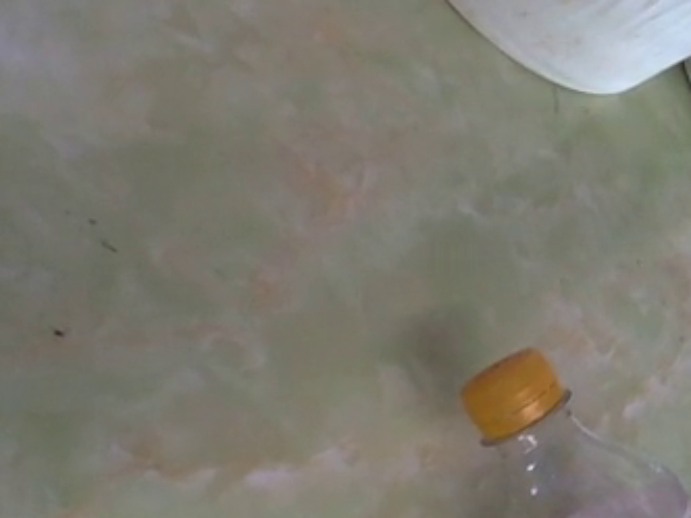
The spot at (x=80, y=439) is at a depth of 21 cm.
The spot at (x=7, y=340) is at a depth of 21 cm.
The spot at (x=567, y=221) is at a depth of 36 cm.
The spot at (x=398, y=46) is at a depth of 34 cm.
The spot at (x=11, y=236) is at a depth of 22 cm.
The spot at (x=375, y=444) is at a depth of 26 cm.
